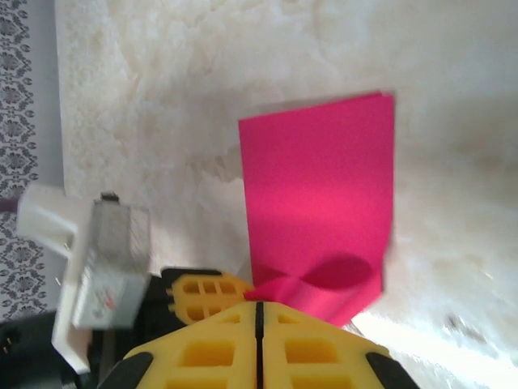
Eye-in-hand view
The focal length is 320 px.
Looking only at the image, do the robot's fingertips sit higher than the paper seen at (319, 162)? no
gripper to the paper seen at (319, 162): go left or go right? right
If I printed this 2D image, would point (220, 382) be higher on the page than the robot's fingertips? no
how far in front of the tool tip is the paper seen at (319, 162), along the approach 9.6 centimeters
